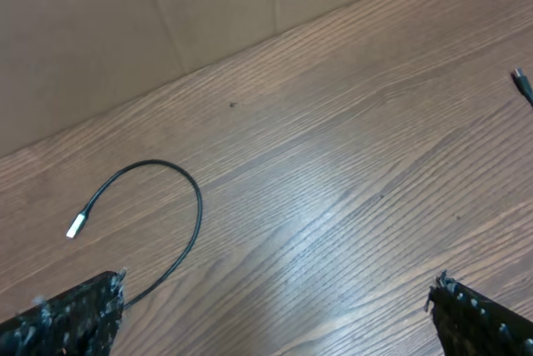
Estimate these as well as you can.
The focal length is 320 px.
**Question:** The gripper must shift which way to line up with the small plug seen at (80, 221), left or right?
**Answer:** Left.

**Question:** How much approach distance remains between the fingertips and the small plug seen at (80, 221)? A rough figure will do.
**Answer:** About 259 mm.

